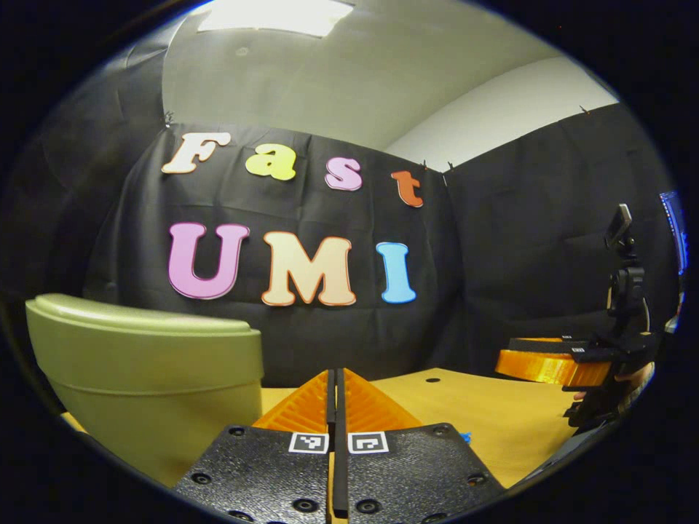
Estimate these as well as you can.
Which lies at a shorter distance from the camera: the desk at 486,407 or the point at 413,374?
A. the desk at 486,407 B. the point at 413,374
A. the desk at 486,407
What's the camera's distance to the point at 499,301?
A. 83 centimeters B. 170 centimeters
A. 83 centimeters
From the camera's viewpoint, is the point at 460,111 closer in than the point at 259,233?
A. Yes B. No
B. No
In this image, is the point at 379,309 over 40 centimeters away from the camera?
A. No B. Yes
B. Yes
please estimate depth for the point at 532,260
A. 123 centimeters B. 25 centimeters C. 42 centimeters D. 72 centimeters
D. 72 centimeters
